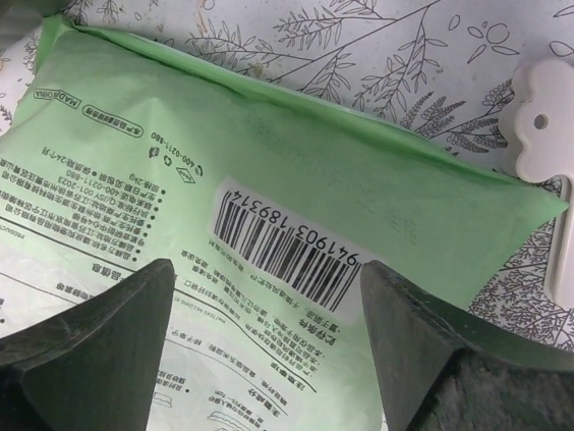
Weighing the spot at pixel [31, 13] against the spot at pixel [80, 153] for camera distance, the nearer is the spot at pixel [80, 153].
The image puts the spot at pixel [198, 284] at a depth of 18.9cm.
Looking through the camera, the spot at pixel [381, 175] is about 18.7cm away.
The distance from the camera to the spot at pixel [65, 277] is 18.4cm.
The spot at pixel [313, 246] lies at roughly 17.6cm from the camera.
A straight line from the spot at pixel [65, 277] to the spot at pixel [198, 284] would be 5.7cm long.
In this image, the depth of the spot at pixel [496, 338] is roughly 8.2cm.
